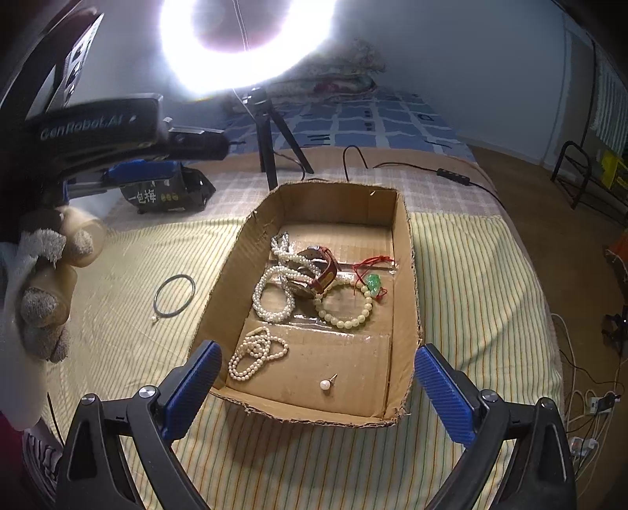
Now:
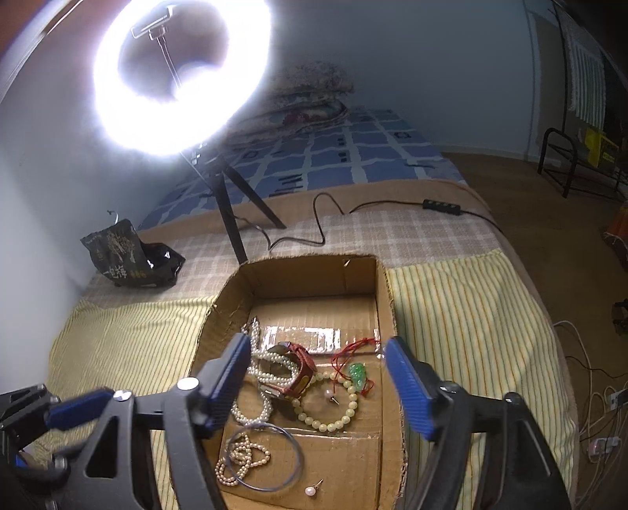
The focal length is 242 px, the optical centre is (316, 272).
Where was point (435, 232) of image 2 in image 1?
[446, 193]
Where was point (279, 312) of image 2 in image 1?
[307, 230]
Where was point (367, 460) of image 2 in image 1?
[378, 358]
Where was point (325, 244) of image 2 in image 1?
hidden
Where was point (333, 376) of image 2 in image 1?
[352, 281]
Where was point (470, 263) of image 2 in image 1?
[473, 220]
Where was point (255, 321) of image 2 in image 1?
[286, 234]
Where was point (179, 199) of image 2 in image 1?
hidden
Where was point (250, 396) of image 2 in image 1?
[273, 296]
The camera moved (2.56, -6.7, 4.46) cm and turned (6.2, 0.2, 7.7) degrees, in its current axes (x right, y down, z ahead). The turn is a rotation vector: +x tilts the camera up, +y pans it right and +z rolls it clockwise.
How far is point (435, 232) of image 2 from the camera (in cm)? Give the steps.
Same point in image 1: (446, 193)
Lens distortion: too large to triangulate
Depth ≈ 33.9 cm
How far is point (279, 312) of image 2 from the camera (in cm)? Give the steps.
Same point in image 1: (307, 230)
Lens distortion: small
Without the rotation = (307, 230) rotated by (-6.2, -0.2, -7.7) degrees = (303, 258)
Shift in y = 258 - 312 = -54 px
Pixels from centre = 258 - 272 = -14 px
Depth = (focal length · move down - pixels from centre · move ahead) / shift = (242 · (-6.7) - (-14) · 4.46) / (-54) = (-1621.4 - (-62.44)) / (-54) = -1558.96 / (-54) = 28.9 cm
